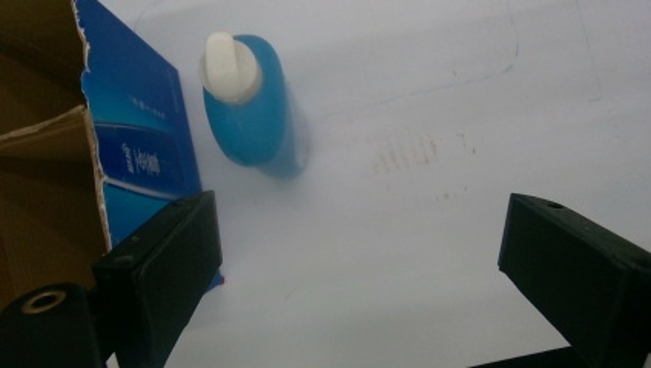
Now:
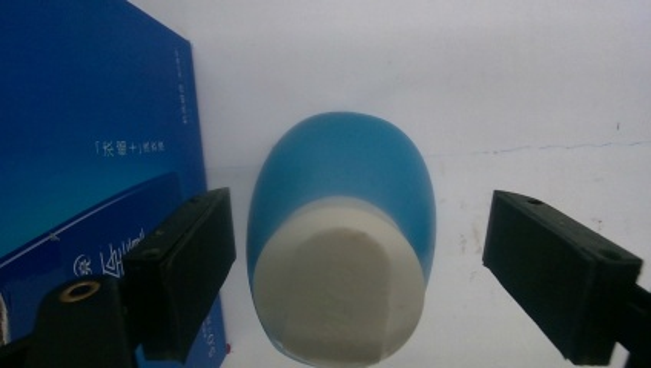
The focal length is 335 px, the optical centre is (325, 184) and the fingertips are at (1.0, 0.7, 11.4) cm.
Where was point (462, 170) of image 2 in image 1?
[363, 116]
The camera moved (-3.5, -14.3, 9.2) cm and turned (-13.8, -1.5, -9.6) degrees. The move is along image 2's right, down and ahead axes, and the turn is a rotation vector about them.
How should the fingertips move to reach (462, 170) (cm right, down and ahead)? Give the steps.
Match in image 1: (363, 116)
Lens distortion: small
Corrected for the turn = (363, 116) rotated by (13.8, 1.5, 9.6) degrees = (394, 35)
Parallax in y = 35 - 170 = -135 px
Pixels from centre = 35 - 184 = -149 px
Depth = (focal length * move down - pixels from centre * move ahead) / parallax = (335 * (-14.3) - (-149) * 9.2) / (-135) = (-4790.5 - (-1370.8)) / (-135) = -3419.7 / (-135) = 25.3 cm
Right of the camera = (x - centre x) * depth / focal length = (462 - 325) * 25.3 / 335 = 10.3 cm
Down from the camera = (y - centre y) * depth / focal length = (170 - 184) * 25.3 / 335 = -1.1 cm
From the fingertips = (right, down, depth) - fingertips = (10.3, -1.1, 25.3) - (1.0, 0.7, 11.4) = (9.3, -1.8, 13.9) cm
If I closed now, would that point be between the fingertips? no
